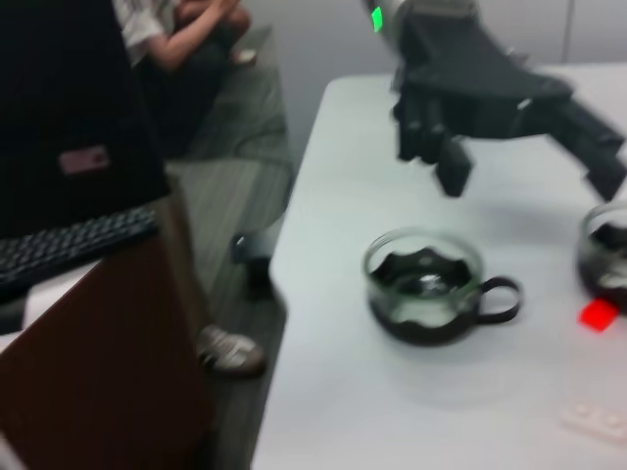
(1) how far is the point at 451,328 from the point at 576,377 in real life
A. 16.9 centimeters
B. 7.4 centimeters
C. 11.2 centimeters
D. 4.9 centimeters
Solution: B
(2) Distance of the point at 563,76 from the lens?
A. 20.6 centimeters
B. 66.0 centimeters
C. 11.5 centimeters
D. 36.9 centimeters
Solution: B
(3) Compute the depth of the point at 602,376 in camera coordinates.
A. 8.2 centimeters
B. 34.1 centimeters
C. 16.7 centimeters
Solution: B
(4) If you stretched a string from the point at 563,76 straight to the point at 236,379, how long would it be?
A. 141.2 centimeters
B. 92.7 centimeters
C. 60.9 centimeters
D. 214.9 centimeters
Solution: B
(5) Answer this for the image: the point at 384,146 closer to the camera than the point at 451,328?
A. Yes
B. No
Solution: B
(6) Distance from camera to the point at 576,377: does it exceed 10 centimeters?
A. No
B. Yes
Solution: B
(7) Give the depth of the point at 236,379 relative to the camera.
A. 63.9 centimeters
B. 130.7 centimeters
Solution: B
